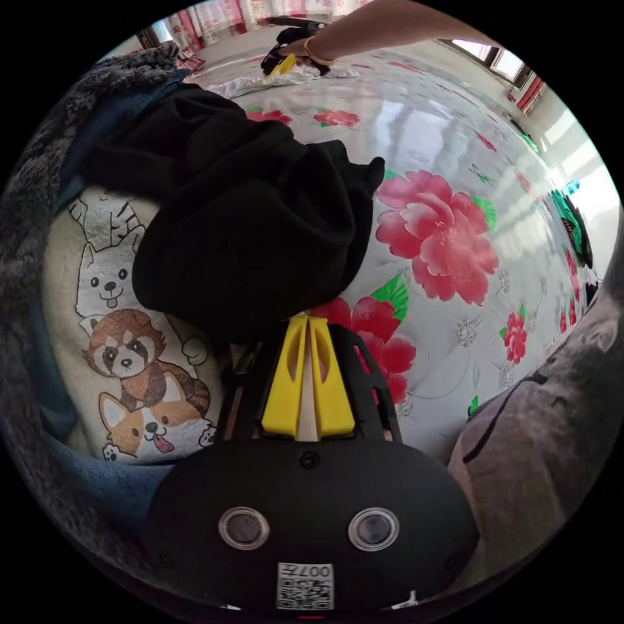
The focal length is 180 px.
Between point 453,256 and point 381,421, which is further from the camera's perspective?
point 453,256

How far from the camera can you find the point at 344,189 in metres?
0.106

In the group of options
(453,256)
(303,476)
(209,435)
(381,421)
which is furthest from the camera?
(453,256)

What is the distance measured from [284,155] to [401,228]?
0.129m

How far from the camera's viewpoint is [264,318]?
0.095 metres

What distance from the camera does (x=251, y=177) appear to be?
0.219 ft

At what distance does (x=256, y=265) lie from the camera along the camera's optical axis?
7.7cm

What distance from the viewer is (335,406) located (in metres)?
0.066

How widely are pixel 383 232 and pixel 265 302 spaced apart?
0.422 feet

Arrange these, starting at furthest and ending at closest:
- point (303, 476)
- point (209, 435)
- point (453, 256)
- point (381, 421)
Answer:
point (453, 256), point (209, 435), point (381, 421), point (303, 476)

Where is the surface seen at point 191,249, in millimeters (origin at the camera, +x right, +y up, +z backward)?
(-49, 26, -62)

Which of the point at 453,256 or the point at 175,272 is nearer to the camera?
the point at 175,272

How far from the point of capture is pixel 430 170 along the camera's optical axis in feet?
0.531

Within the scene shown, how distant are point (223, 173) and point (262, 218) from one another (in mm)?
28

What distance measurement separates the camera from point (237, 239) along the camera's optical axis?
69 millimetres

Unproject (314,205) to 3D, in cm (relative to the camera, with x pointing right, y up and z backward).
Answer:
(0.2, 6.8, -10.6)

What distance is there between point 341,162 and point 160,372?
0.744 feet

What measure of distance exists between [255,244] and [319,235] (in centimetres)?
3.1

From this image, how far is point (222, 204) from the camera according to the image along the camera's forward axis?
0.062 m

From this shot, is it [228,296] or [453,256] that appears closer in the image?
[228,296]

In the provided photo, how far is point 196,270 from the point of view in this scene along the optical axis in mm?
66

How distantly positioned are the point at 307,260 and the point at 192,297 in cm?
5.7

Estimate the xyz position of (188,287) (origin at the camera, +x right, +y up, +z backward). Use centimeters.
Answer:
(-5.2, 1.1, -6.7)
